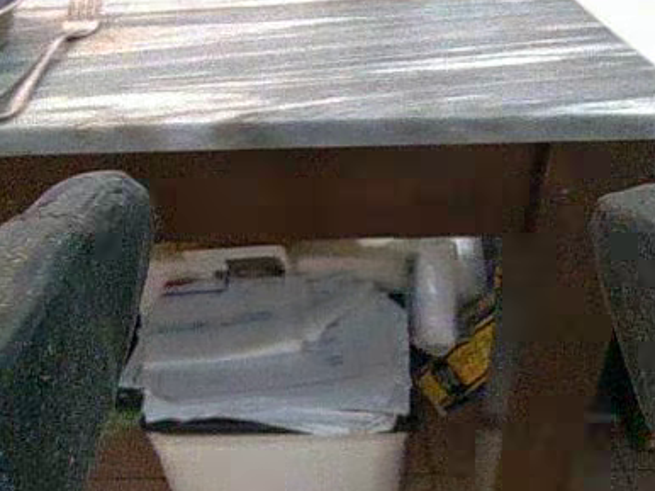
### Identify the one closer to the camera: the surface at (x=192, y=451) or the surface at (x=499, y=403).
The surface at (x=499, y=403).

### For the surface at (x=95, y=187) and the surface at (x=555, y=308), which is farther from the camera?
The surface at (x=555, y=308).

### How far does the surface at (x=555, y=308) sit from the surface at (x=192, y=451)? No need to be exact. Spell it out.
Fifty-six centimetres.

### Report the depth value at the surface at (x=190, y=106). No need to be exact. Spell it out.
Thirty-four centimetres.

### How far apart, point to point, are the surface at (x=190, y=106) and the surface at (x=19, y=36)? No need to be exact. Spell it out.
Eighteen centimetres.

